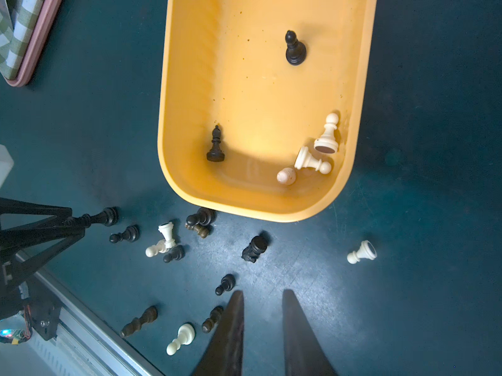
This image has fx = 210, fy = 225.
Left of the end effector or right of it, where's the white pawn at x=186, y=333? Tell me briefly.
Going by the photo, left.

Is the gripper going to be short of the white pawn at x=186, y=333 even after moving 5.9 centimeters in the direction it points? Reply YES or NO.
YES

